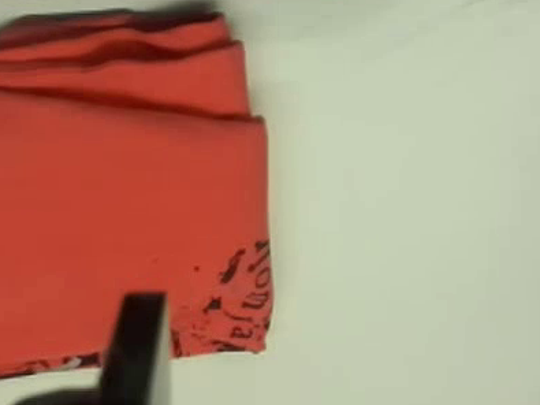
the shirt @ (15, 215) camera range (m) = 0.46
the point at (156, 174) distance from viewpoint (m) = 0.46
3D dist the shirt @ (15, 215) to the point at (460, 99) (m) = 0.22
